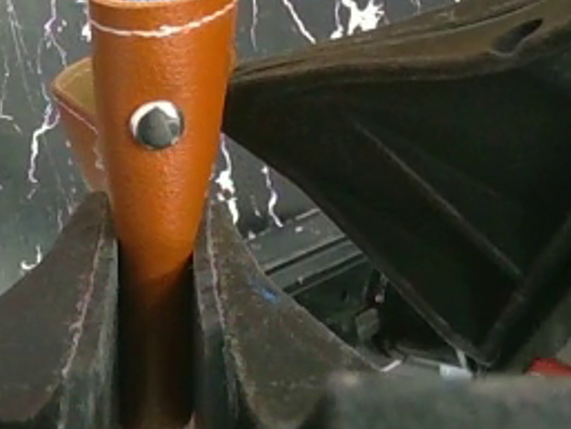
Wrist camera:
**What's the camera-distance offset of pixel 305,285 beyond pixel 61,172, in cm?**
11.6 centimeters.

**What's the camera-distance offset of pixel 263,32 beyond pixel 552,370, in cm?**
29.2 centimeters.

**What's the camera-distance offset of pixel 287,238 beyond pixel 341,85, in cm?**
30.5 centimeters.

